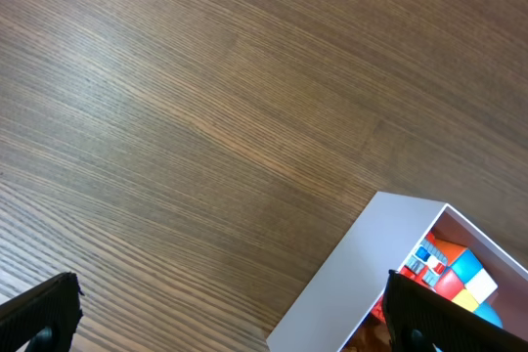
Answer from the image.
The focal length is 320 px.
The lateral move that lines the hand up with the toy @ [442, 267] is seventeen centimetres to the right.
The depth of the toy @ [442, 267] is twenty-six centimetres.
